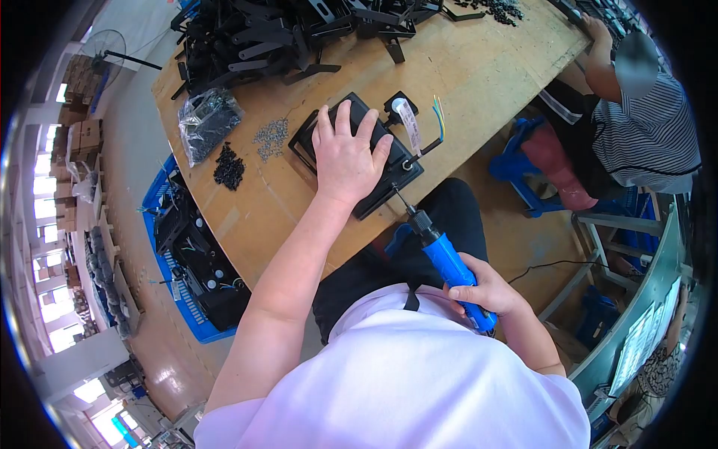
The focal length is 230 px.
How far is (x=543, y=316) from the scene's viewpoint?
84.0 centimetres

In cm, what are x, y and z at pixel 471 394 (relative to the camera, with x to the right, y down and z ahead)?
(11.2, 16.3, 16.2)

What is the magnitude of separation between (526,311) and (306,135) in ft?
1.503

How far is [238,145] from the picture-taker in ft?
1.344

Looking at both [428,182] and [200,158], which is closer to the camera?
[428,182]

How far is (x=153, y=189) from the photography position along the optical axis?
581mm

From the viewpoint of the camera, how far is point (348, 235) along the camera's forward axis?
1.248 ft

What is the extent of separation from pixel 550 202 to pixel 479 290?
972 mm

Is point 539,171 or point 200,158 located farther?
point 539,171

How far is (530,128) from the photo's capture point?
72.9 cm

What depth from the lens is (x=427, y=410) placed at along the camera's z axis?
0.503ft

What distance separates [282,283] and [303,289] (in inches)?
1.20

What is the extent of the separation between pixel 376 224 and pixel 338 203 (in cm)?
9.1

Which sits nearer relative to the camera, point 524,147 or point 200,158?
point 200,158

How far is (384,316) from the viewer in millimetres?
319

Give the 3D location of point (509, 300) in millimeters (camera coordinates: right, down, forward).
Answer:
(223, 104, 272)

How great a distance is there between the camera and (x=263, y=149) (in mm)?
397

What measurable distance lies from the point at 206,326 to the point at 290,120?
76.6 cm

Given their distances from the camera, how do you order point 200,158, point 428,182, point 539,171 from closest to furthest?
point 428,182
point 200,158
point 539,171

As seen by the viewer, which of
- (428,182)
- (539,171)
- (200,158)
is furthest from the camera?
(539,171)

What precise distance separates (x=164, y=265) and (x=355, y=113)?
2.641 ft

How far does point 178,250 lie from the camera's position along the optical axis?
55.0 centimetres

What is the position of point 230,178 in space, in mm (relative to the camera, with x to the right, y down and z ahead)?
(-260, -104, 416)
